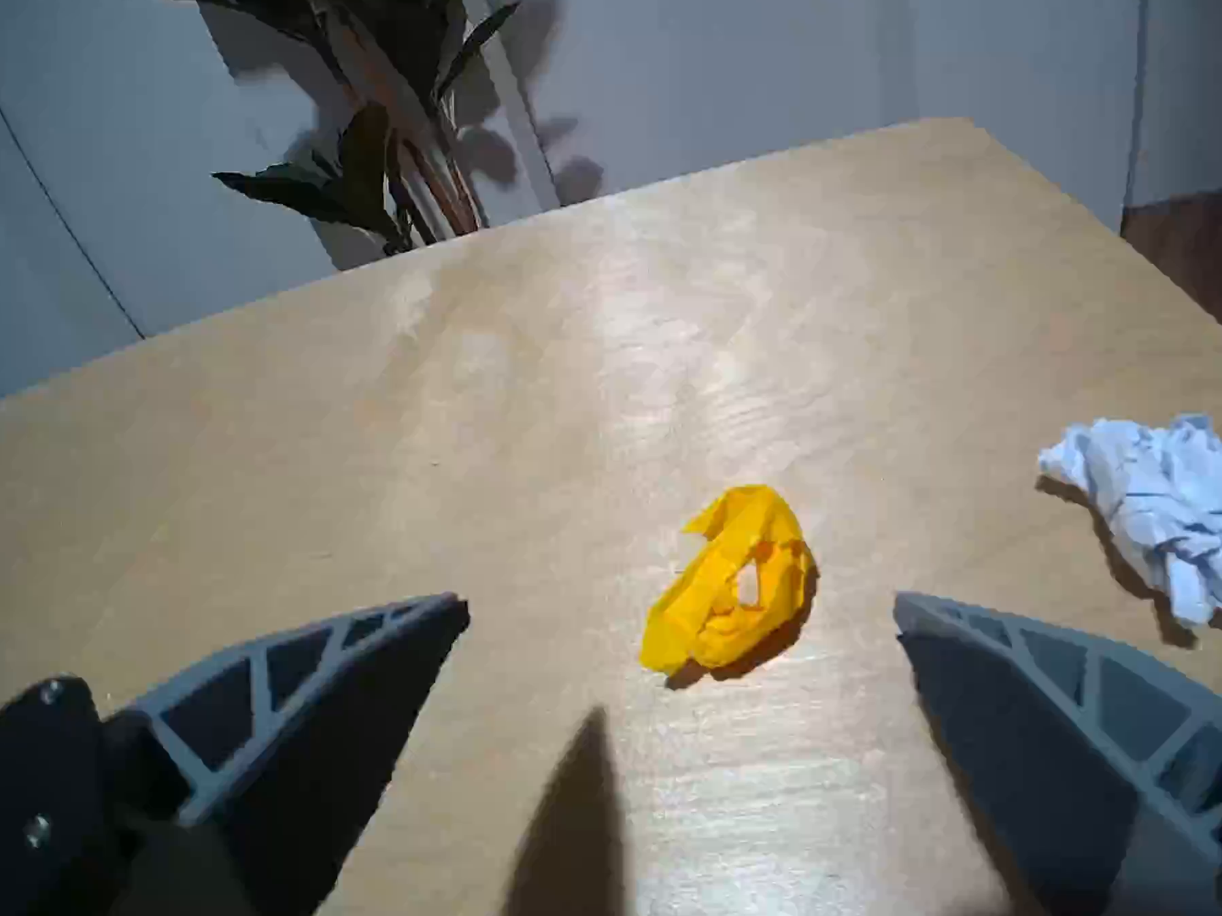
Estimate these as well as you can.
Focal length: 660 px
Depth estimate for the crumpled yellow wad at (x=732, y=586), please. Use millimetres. Roughly 149 millimetres from the viewpoint.
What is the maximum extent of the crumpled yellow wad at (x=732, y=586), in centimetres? I'd guess 4 centimetres.
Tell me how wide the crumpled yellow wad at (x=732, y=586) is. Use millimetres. I'd estimate 31 millimetres.
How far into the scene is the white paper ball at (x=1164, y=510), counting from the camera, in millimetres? About 129 millimetres.
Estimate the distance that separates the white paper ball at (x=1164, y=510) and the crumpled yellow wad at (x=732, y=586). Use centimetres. Best guess: 9 centimetres.
